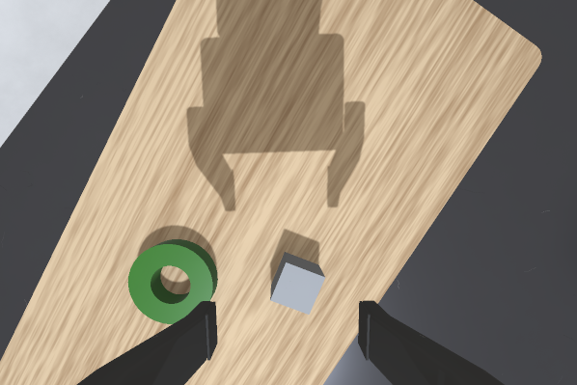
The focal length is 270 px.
(1) I'm teleoperating. How do I nudge the gripper in its own frame to get to the point at 321,90?
Solution: Right by 1.1 in, then up by 5.7 in, then forward by 3.8 in.
(2) What 3D move, in the hand's own frame, puts the fingertips on the point at 387,165?
Solution: Right by 3.3 in, then up by 3.4 in, then forward by 3.9 in.
(3) lateral delta fingertips to the block at 296,283
Solution: Right by 0.3 in.
